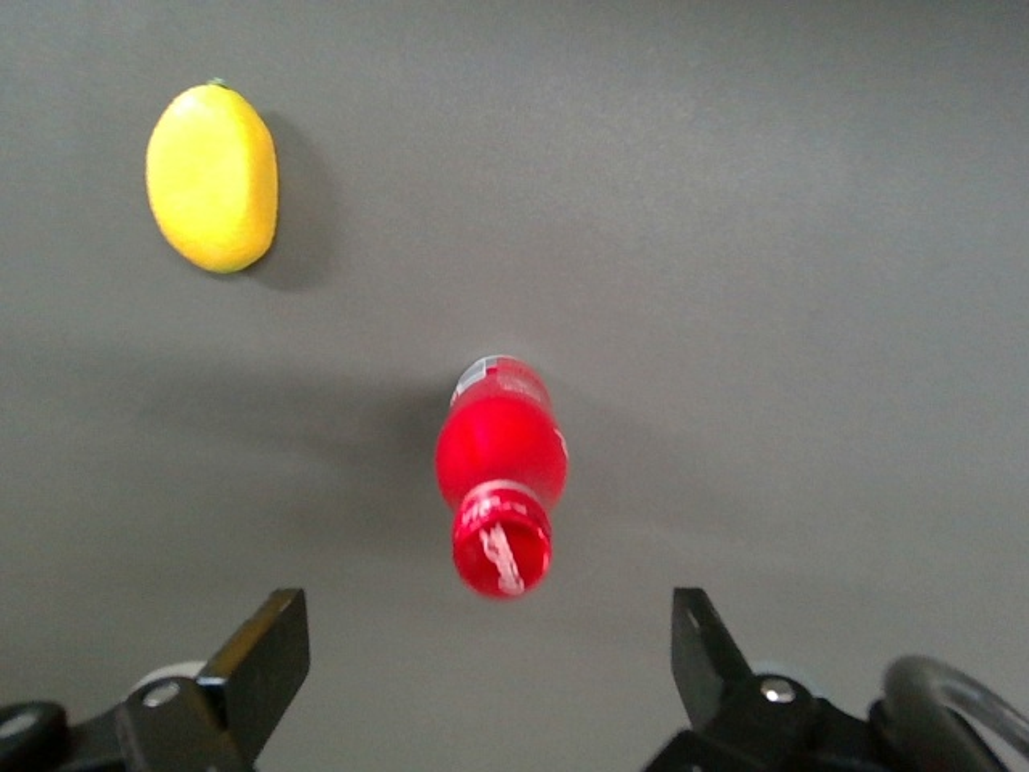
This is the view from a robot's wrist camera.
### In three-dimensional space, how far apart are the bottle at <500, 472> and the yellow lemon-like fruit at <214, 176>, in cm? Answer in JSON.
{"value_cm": 18.9}

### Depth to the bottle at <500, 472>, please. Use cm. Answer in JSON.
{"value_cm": 19.6}

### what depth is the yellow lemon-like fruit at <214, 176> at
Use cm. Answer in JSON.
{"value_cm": 26.9}

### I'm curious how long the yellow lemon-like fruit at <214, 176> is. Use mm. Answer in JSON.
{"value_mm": 84}

